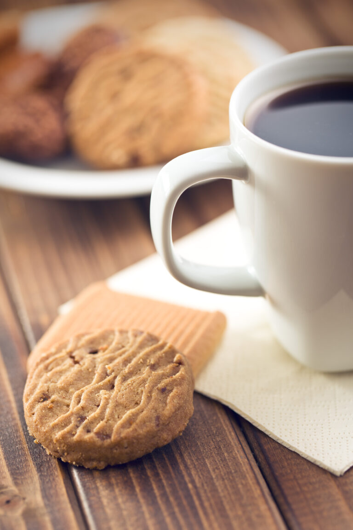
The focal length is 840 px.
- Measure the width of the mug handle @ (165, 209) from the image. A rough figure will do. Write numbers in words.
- Thirty-five millimetres
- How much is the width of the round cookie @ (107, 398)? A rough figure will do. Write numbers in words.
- Fifty-seven millimetres
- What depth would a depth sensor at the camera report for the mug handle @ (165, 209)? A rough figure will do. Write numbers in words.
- Two hundred seventy-five millimetres
